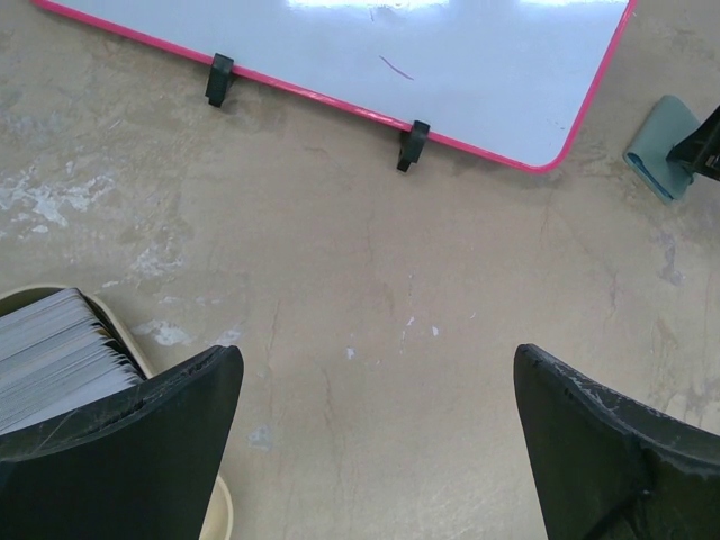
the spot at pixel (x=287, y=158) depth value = 38.1 cm
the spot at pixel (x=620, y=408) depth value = 8.9 cm
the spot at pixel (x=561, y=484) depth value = 10.2 cm
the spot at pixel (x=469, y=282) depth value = 39.7 cm
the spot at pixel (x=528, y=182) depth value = 43.8 cm
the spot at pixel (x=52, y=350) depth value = 26.0 cm
